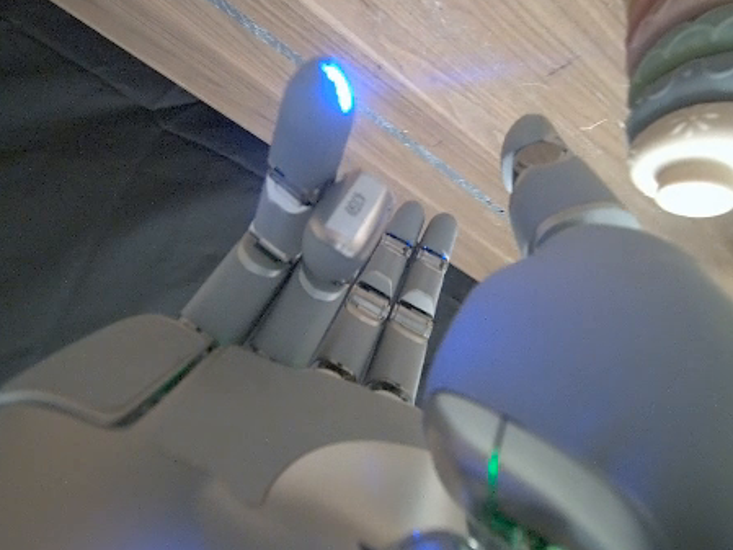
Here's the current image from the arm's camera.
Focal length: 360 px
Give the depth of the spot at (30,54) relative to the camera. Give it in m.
About 0.512 metres.
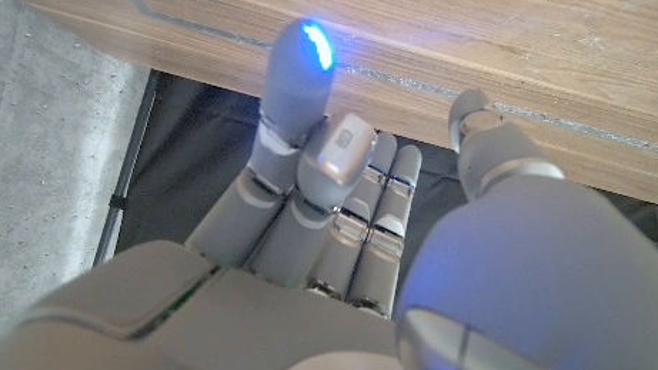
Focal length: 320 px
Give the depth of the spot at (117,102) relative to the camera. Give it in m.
About 0.704 metres.
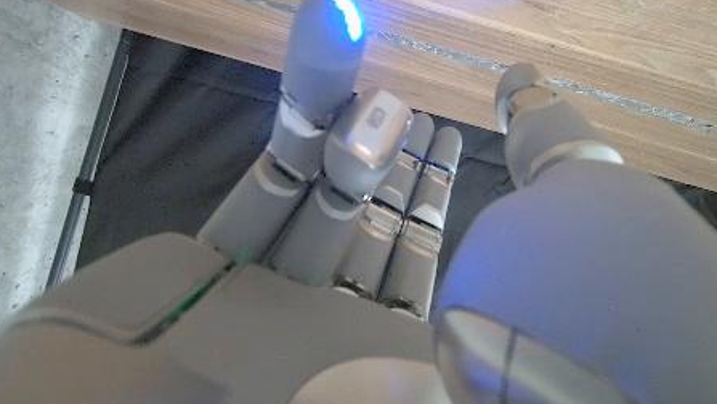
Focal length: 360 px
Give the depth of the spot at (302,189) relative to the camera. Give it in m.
About 0.099 metres.
